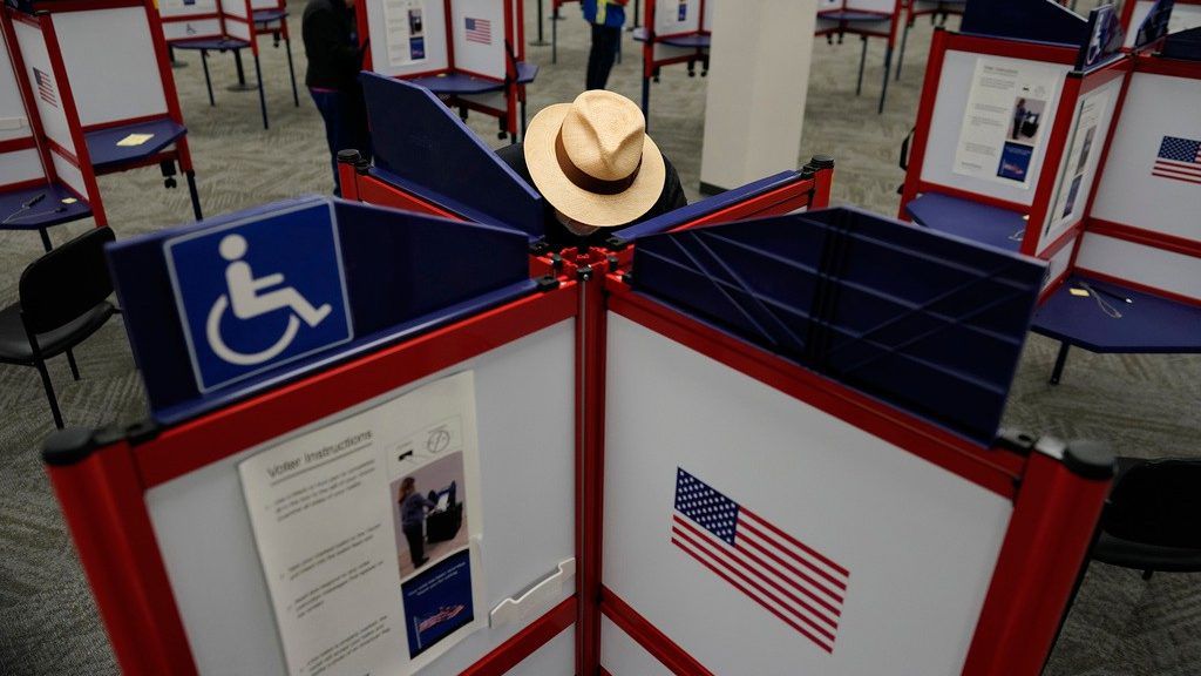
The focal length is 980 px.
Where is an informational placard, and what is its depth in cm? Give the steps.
Pixel: (1079, 163)
Edges: (1049, 243), (1103, 88)
Apparent size = √((1103 - 1049)² + (243 - 88)²) = 164 px
True size ≈ 38.0 cm
Distance = focal length × true size / apparent size = 980 × 38.0 / 164 = 227.1 cm
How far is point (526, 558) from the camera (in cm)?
141.1
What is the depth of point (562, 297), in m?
1.274
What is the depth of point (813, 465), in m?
1.175
